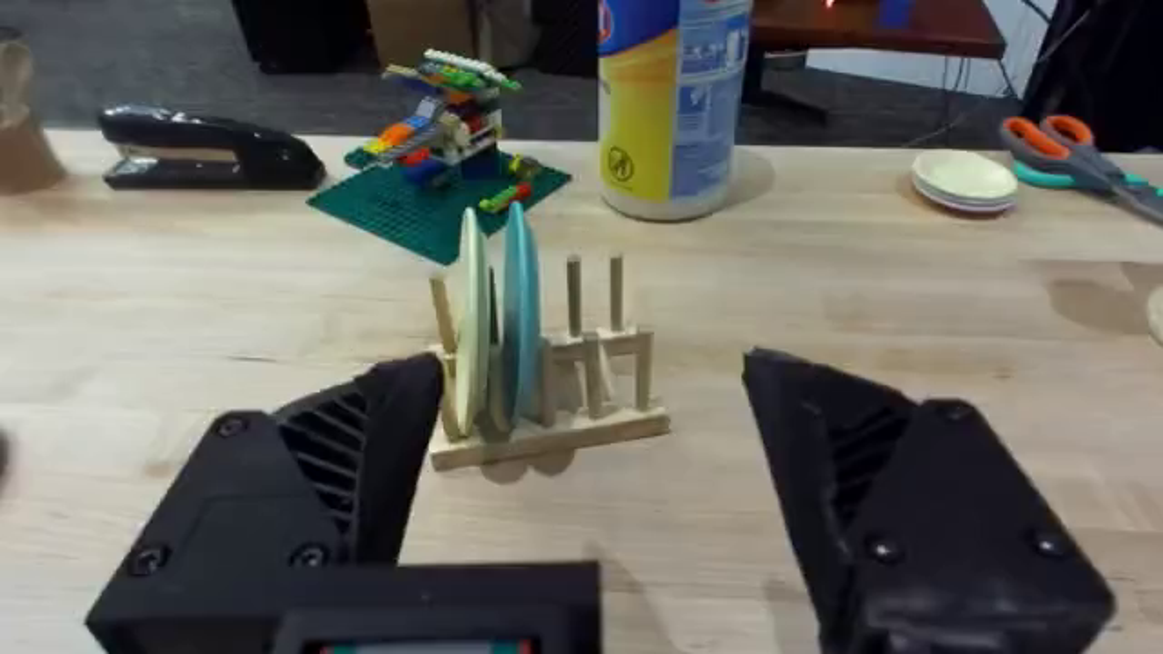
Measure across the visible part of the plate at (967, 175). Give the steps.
Physical span: about 8.0 cm
Opposite edges: (912, 172), (1014, 178)
Span in pixels = sqrt((1014 - 912)^2 + (178 - 172)^2) = 102 px
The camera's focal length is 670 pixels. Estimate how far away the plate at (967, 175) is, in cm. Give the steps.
Distance = focal length * physical span / span in pixels = 670 * 8.0 / 102 = 52.5 cm
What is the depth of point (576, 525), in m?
0.322
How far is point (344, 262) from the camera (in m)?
0.493
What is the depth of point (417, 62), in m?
3.114
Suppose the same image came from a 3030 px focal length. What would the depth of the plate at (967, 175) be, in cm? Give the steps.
Distance = focal length * physical span / span in pixels = 3030 * 8.0 / 102 = 237.6 cm
